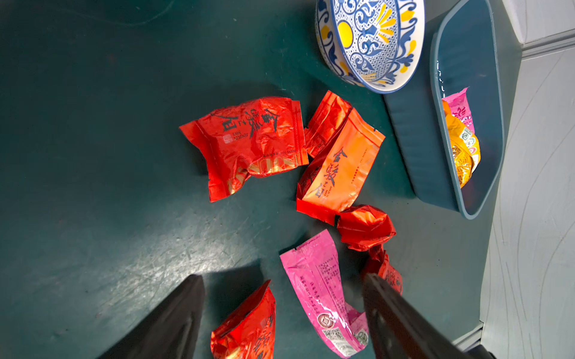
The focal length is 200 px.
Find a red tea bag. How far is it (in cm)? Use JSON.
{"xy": [248, 137], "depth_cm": 14.1}
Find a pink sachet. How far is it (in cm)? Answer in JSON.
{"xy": [310, 262], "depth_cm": 19.4}
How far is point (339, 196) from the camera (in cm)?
19.1
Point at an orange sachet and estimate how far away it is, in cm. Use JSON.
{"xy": [330, 185], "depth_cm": 18.4}
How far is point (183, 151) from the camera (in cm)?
14.4
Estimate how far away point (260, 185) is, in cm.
17.7
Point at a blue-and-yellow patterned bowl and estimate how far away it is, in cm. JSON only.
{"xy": [370, 33], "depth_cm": 20.6}
